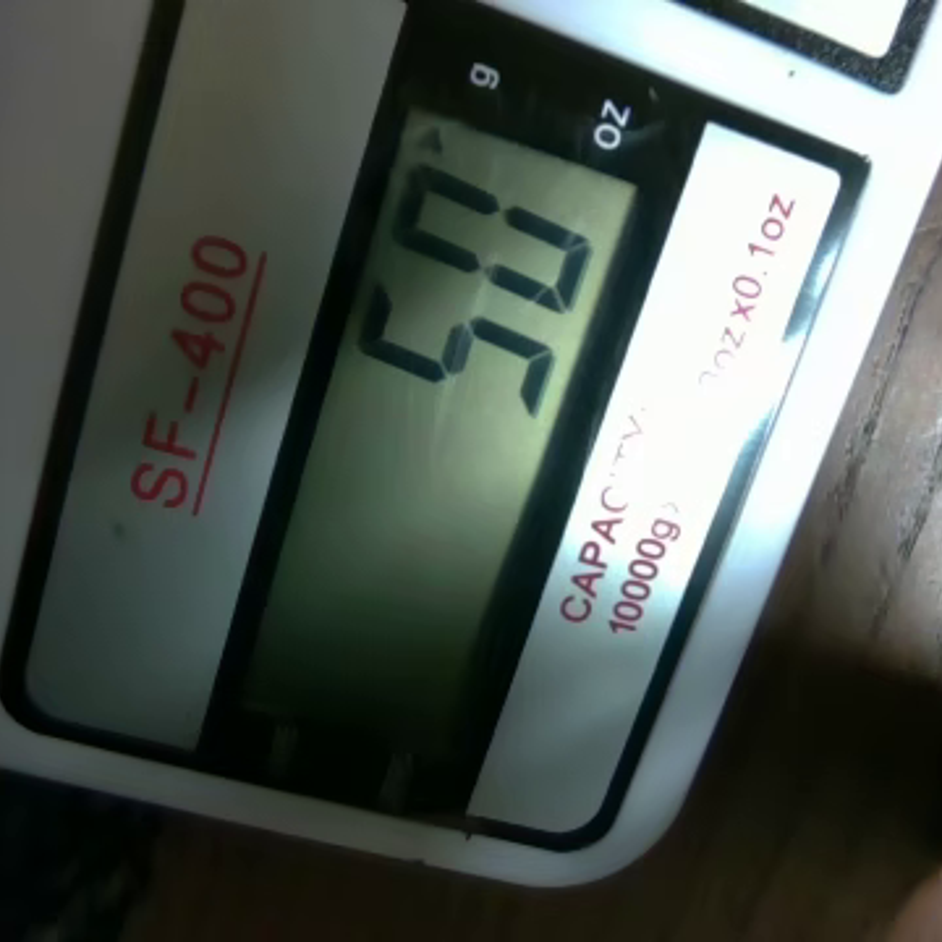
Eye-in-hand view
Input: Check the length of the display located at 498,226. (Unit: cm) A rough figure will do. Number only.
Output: 5
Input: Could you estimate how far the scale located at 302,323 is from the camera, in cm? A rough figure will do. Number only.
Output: 7
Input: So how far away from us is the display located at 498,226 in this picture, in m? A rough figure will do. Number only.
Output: 0.07
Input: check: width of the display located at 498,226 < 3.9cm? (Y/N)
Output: Y
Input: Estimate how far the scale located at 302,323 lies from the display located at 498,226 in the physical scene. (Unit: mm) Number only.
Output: 18
